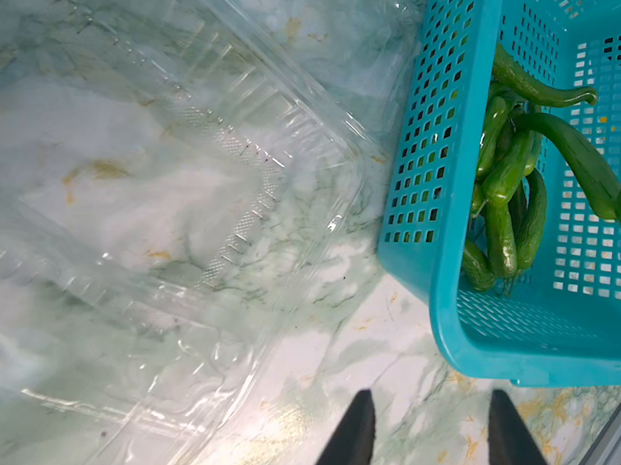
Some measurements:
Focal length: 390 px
**How much distance lies between the empty container located at (x=139, y=155) and the teal basket located at (x=426, y=138), point to point, in inches? Format: JSON**
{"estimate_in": 5.5}

**How much distance lies between pixel (x=608, y=4) and pixel (x=349, y=29), point to point, in inches? Format: JSON**
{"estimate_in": 11.6}

**How much distance lies between pixel (x=324, y=187) and pixel (x=620, y=37), point to point, in inches? Format: JSON**
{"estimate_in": 13.9}

**How much distance lies between pixel (x=583, y=222) and pixel (x=390, y=257), point to point, in inches? Format: JSON**
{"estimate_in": 9.0}

